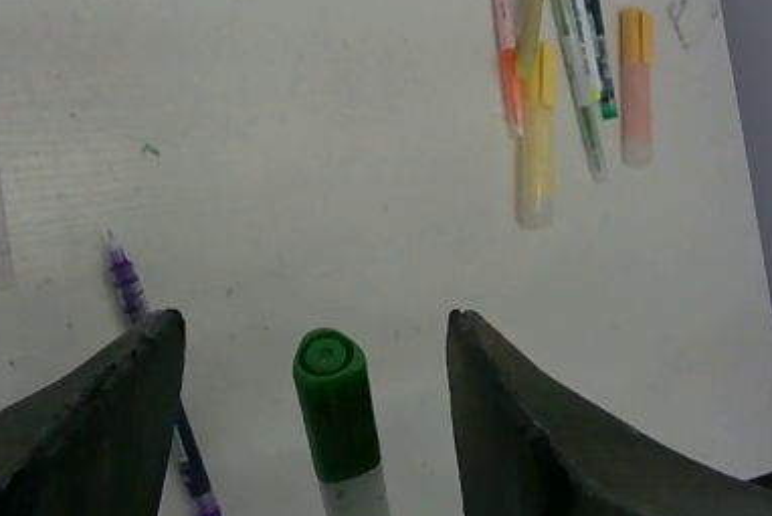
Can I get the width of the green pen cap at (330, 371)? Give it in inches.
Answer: 0.5 inches.
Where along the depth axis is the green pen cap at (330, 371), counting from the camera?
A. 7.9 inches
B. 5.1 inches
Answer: B
